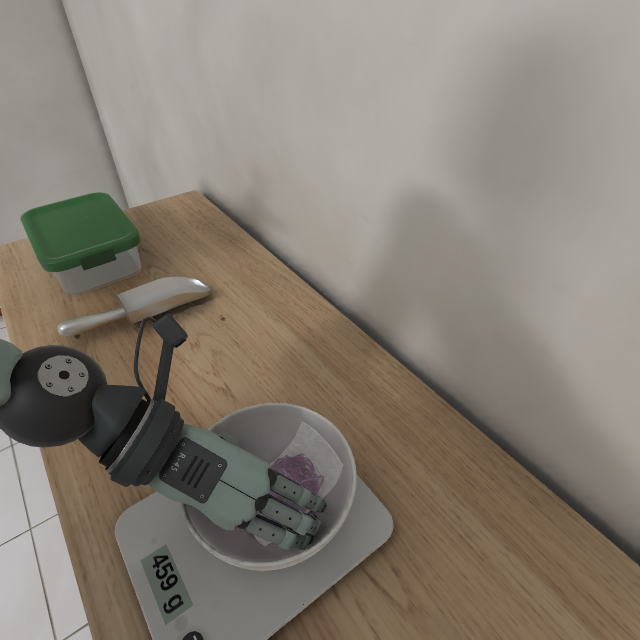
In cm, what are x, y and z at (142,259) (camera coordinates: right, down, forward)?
(-31.5, -10.7, 78.1)

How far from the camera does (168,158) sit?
111.5 centimetres

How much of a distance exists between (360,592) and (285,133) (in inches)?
22.08

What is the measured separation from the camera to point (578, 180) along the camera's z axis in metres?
0.323

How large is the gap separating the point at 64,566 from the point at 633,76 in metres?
1.345

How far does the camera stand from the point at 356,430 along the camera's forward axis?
0.510 metres

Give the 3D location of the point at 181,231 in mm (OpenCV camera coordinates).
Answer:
(-268, -171, 853)

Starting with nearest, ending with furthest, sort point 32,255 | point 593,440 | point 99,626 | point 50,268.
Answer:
point 99,626, point 593,440, point 50,268, point 32,255

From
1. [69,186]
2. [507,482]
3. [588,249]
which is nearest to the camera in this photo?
[588,249]

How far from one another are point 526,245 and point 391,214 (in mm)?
169

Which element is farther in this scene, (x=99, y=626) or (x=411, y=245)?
(x=411, y=245)

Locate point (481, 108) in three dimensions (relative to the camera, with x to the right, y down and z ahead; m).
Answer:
(0.133, -0.174, 0.363)

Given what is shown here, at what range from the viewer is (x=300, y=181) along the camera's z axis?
0.640m

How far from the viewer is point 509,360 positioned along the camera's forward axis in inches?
17.64

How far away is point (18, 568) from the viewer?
1.052m

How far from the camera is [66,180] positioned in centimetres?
163.7

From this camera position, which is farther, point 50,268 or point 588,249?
point 50,268

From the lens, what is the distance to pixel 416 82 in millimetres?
405

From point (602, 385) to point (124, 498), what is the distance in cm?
46.5

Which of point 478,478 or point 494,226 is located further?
point 478,478

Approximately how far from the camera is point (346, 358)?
59.6cm

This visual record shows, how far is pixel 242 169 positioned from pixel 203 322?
0.996 ft

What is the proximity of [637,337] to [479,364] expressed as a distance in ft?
0.557
